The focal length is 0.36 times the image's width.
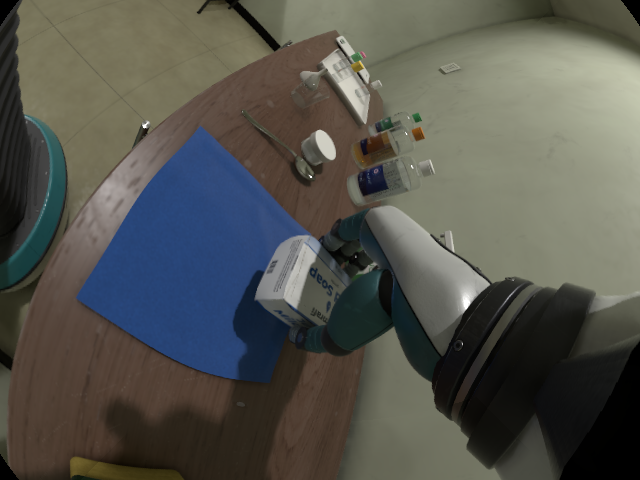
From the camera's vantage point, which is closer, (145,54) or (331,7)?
(145,54)

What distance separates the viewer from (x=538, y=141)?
1.150 ft

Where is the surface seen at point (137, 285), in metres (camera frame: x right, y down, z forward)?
(-0.129, 0.032, 0.127)

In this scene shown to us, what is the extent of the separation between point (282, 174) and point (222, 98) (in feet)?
0.405

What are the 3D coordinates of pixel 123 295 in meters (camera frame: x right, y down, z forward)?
(-0.136, 0.038, 0.116)

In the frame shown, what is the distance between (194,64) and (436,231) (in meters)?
1.578

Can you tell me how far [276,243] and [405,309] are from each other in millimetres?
189

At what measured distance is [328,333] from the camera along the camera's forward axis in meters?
0.119

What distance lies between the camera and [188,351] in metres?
0.145

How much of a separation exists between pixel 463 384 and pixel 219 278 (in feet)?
0.615

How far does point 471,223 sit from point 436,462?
0.418m

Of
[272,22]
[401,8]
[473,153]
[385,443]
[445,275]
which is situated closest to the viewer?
[445,275]

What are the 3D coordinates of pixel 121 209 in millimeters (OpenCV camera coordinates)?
(-147, -23, 127)

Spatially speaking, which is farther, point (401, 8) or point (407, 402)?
point (401, 8)

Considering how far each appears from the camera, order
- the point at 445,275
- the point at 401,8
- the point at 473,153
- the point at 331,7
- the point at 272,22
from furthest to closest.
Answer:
1. the point at 272,22
2. the point at 331,7
3. the point at 401,8
4. the point at 473,153
5. the point at 445,275

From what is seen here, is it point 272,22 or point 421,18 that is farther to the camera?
point 272,22

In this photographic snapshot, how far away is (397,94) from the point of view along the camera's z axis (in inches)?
37.32

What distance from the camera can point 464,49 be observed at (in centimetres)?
89.1

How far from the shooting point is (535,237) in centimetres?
28.1

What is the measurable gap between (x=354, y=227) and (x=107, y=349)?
19.7cm

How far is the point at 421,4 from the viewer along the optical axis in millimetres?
1055

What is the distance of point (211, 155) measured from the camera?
19.7 cm

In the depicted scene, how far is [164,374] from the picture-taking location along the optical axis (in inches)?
5.00
